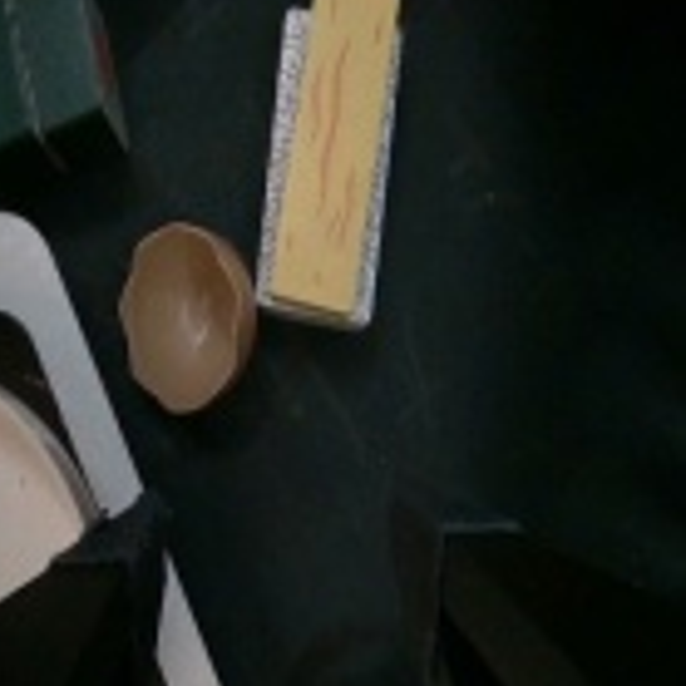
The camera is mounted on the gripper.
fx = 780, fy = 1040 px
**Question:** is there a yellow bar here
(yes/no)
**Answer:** Yes.

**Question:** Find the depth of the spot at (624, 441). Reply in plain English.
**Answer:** Its depth is about 27.0cm.

